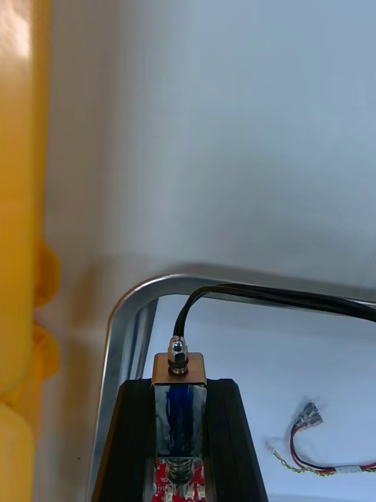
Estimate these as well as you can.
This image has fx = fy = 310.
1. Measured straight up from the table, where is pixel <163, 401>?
Its height is 10.6 centimetres.
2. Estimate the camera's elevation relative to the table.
The camera is at 17.4 centimetres.
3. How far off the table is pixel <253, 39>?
It's 0.0 centimetres up.
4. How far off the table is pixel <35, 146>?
It's 6.6 centimetres up.
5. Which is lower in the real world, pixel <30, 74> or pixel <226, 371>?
Pixel <226, 371> is lower.
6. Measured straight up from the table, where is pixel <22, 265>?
It's 6.6 centimetres up.
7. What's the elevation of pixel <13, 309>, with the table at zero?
It's 6.7 centimetres up.
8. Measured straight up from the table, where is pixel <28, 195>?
Its height is 6.6 centimetres.
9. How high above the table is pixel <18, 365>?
Its height is 6.8 centimetres.
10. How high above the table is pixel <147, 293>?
Its height is 3.0 centimetres.
